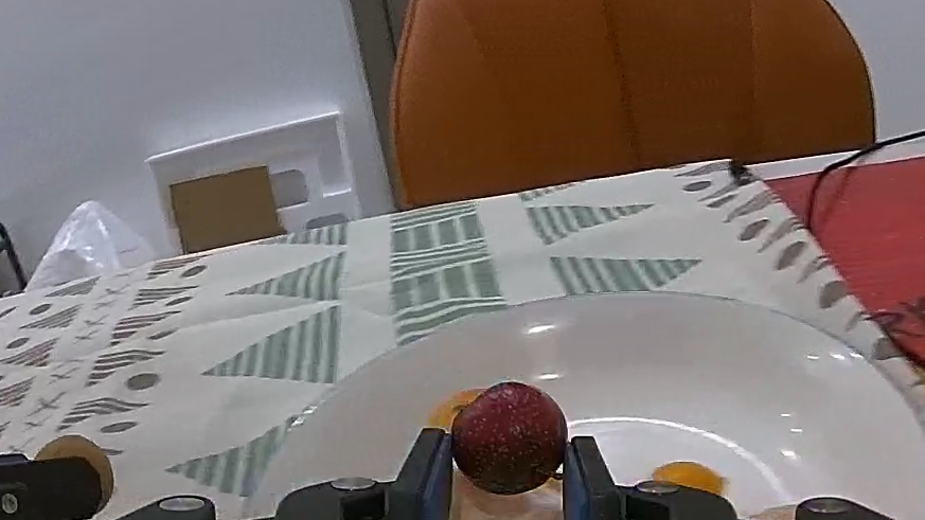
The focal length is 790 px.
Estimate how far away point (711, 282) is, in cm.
38.6
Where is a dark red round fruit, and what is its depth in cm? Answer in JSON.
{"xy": [510, 436], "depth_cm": 13.9}
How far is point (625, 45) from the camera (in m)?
0.784
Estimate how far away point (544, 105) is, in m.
0.756
